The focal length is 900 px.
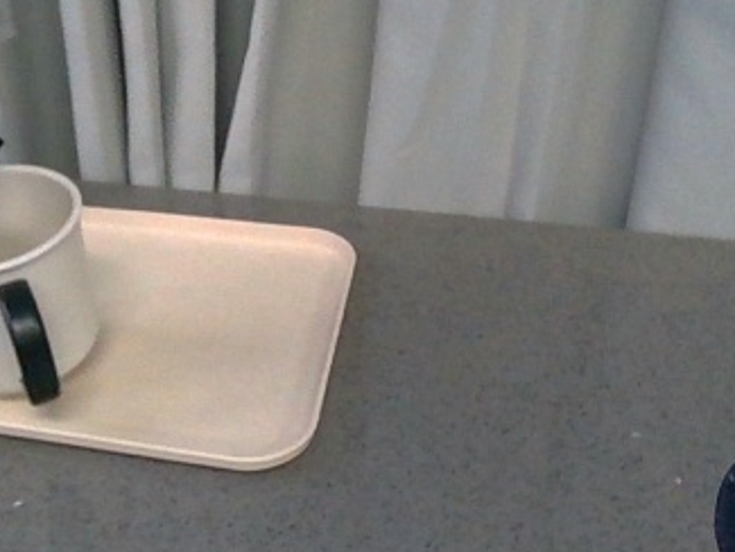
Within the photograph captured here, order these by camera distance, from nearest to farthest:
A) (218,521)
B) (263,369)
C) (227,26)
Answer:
(218,521) → (263,369) → (227,26)

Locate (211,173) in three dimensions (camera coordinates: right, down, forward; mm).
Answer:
(-120, -79, 682)

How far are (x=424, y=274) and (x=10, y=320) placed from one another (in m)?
0.283

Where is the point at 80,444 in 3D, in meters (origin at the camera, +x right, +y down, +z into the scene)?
(-0.145, 0.085, 0.442)

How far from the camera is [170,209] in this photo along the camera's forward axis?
25.98 inches

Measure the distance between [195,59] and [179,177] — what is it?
10.1 cm

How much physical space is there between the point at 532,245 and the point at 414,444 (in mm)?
229

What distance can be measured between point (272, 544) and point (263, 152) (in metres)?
0.346

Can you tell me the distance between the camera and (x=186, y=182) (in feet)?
2.245

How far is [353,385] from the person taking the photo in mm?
500

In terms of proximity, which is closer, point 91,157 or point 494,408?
point 494,408

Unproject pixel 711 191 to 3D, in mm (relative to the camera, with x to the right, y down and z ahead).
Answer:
(229, -57, 631)

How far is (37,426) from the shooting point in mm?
446

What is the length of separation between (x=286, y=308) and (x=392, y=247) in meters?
0.111

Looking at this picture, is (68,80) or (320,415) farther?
(68,80)

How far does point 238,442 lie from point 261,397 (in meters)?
0.037

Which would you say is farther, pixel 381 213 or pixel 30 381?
pixel 381 213

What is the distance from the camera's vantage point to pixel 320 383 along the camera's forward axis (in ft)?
1.596

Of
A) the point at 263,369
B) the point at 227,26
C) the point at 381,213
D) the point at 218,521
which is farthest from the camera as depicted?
the point at 381,213

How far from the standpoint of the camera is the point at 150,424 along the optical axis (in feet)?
1.504

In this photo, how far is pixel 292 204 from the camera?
2.224 ft

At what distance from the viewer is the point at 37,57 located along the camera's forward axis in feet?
2.198

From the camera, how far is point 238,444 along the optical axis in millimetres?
450
